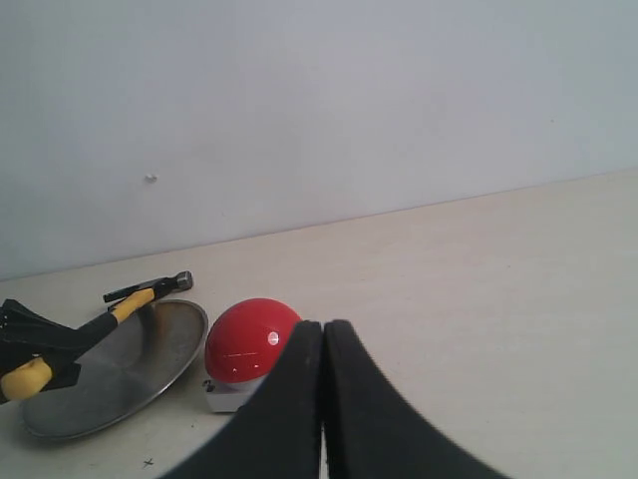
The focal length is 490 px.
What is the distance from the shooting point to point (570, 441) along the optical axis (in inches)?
12.31

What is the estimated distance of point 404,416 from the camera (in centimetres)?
7.6

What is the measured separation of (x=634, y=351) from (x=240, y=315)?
0.29 metres

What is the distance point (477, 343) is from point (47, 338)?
0.34m

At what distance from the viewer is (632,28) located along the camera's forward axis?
51.9 cm

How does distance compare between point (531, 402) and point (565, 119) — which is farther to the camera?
point (565, 119)

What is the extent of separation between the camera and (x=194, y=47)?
0.61 metres

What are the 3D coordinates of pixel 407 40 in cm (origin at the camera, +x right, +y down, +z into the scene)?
(10.2, -20.5, 56.2)

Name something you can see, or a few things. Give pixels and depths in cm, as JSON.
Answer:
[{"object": "button", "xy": [248, 339], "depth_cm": 38.3}]

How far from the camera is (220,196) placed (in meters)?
0.71

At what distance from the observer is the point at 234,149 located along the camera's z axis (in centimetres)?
66.7

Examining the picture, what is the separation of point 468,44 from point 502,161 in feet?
0.50

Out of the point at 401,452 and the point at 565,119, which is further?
the point at 565,119

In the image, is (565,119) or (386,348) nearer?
(386,348)

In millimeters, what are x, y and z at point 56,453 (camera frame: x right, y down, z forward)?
(-231, 206, 438)

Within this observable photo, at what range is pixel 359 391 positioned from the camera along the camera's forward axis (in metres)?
0.08

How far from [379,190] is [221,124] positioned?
228 mm

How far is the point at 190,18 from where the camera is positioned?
23.18 inches
